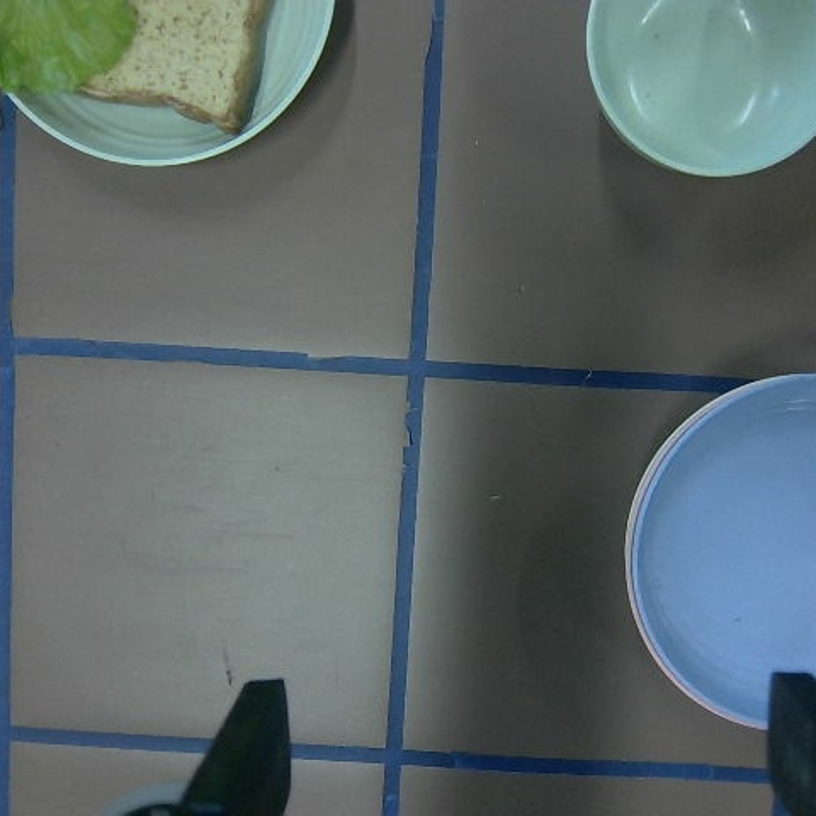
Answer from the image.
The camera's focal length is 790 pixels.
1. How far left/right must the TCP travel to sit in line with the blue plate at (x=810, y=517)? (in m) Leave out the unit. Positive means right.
0.194
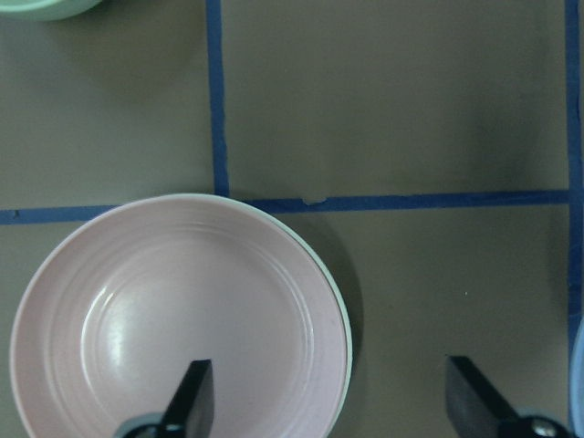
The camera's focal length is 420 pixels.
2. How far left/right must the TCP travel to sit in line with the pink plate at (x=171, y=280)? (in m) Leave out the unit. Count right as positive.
-0.098
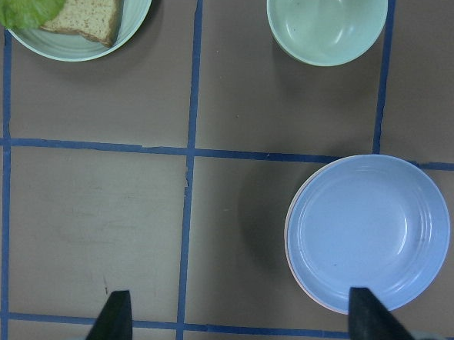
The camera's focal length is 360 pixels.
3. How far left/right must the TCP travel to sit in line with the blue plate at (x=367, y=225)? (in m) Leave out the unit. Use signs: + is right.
0.195
